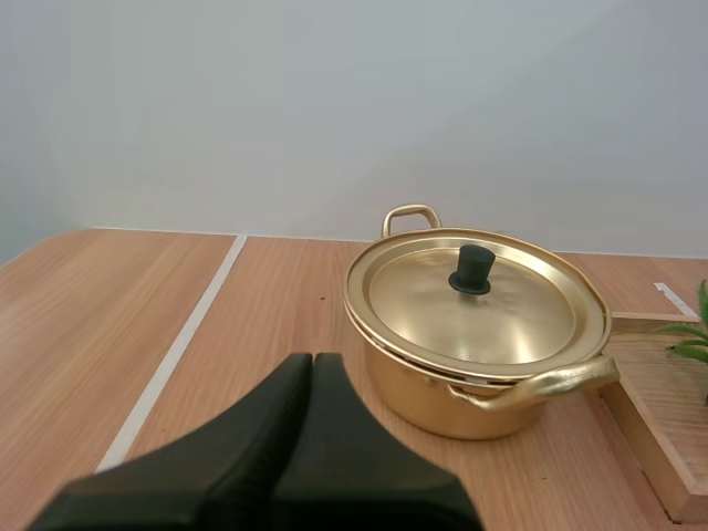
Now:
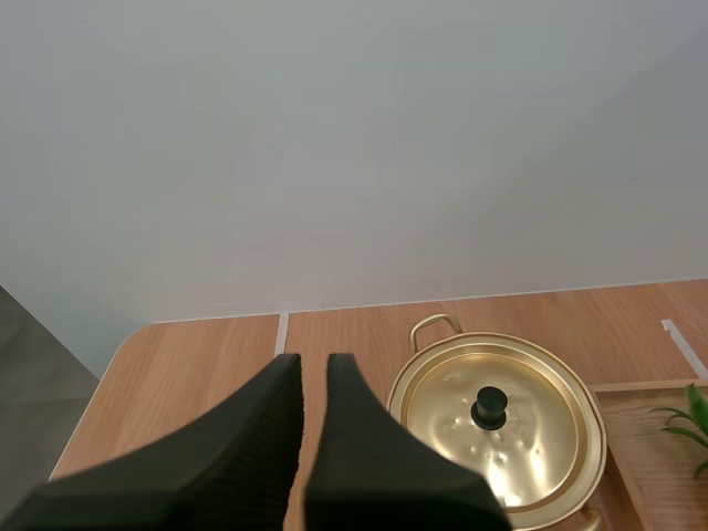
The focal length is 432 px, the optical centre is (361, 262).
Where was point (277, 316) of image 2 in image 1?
[233, 237]
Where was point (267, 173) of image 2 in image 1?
[254, 39]
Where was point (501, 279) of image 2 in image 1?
[485, 225]
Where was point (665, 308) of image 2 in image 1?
[657, 274]
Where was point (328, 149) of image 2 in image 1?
[323, 20]
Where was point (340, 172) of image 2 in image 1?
[331, 51]
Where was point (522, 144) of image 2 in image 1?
[523, 49]
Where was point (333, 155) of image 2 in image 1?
[327, 28]
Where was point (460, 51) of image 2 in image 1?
out of view
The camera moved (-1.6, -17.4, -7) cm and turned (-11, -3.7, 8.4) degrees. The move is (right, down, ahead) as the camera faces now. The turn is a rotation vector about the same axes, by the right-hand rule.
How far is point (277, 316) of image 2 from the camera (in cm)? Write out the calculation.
In image 1: (233, 237)
Lens distortion: small
With the camera's turn undone = (233, 237) rotated by (11, 3.7, -8.4) degrees = (252, 171)
Shift in y = 171 - 316 = -145 px
Pixels from centre = 171 - 262 = -91 px
Depth = (focal length * move down - pixels from centre * move ahead) / shift = (432 * (-17.4) - (-91) * (-7)) / (-145) = (-7516.8 - 637) / (-145) = -8153.8 / (-145) = 56.2 cm
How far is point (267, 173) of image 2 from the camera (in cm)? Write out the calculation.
In image 1: (254, 39)
Lens distortion: small
With the camera's turn undone = (254, 39) rotated by (11, 3.7, -8.4) degrees = (231, -54)
Shift in y = -54 - 173 = -227 px
Pixels from centre = -54 - 262 = -316 px
Depth = (focal length * move down - pixels from centre * move ahead) / shift = (432 * (-17.4) - (-316) * (-7)) / (-227) = (-7516.8 - 2212) / (-227) = -9728.8 / (-227) = 42.9 cm
